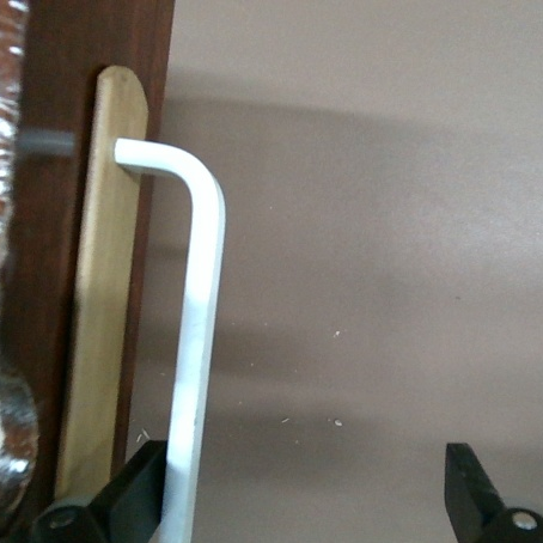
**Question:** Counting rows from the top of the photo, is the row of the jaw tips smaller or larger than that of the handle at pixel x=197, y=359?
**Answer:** larger

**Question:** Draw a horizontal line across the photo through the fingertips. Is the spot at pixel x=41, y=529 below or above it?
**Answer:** below

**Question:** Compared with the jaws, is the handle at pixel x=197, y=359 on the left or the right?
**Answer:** left

